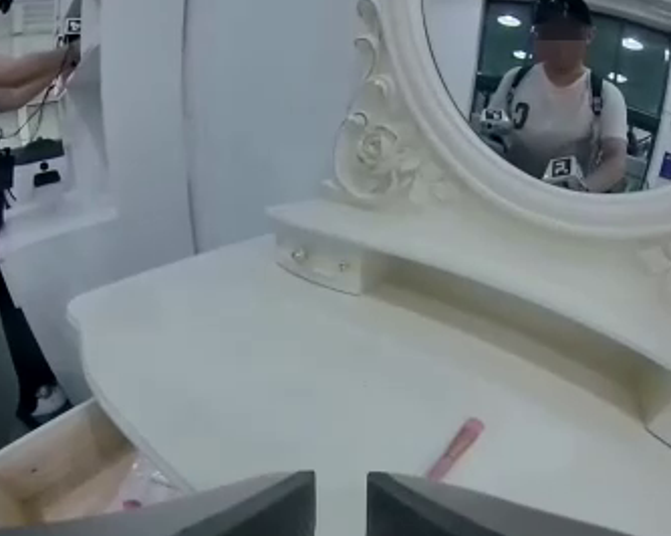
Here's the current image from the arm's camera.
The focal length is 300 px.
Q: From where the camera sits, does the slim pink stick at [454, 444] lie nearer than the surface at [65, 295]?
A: Yes
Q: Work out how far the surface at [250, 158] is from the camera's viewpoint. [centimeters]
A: Somewhere near 74.0 centimeters.
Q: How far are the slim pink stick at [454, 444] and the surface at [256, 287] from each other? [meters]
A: Best guess: 0.325 meters.
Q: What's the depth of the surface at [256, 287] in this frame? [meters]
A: About 0.428 meters from the camera.
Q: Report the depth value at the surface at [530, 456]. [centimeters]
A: The camera is 18.9 centimeters from the surface at [530, 456].
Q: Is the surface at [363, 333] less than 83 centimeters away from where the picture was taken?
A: Yes
